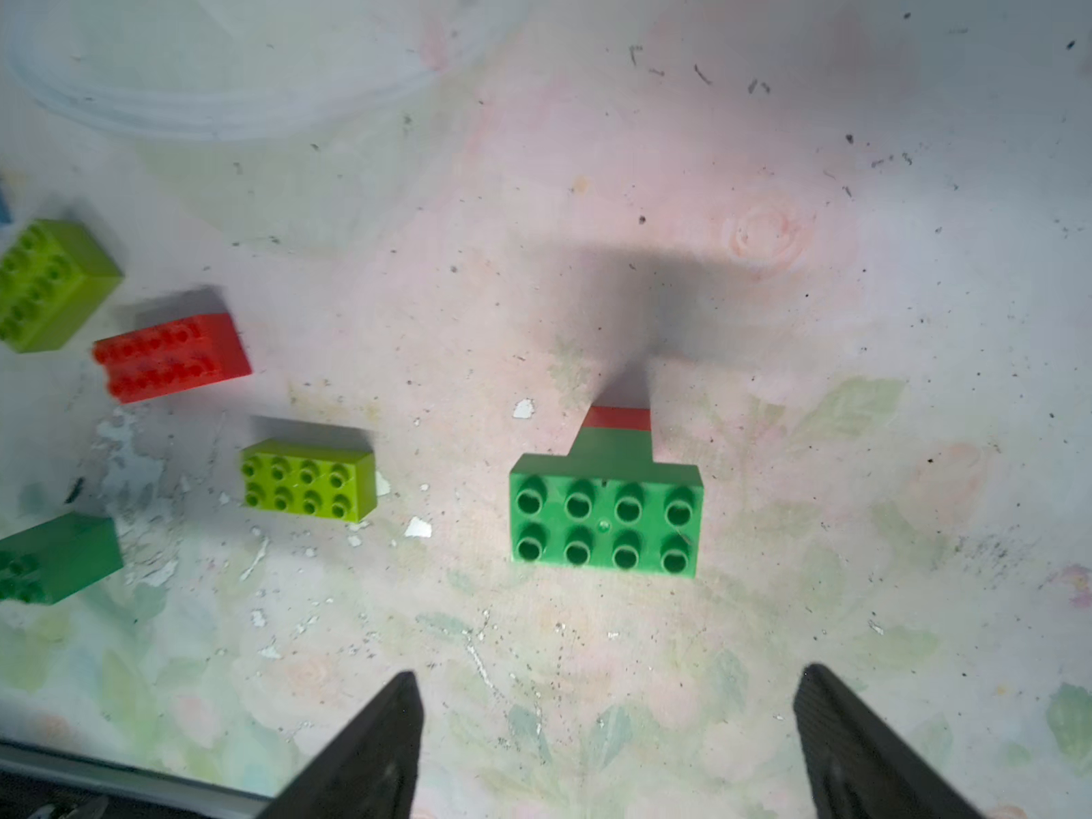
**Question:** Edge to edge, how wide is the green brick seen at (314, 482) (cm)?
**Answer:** approximately 3.5 centimeters

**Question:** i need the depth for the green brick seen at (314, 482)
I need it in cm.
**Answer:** approximately 24.4 centimeters

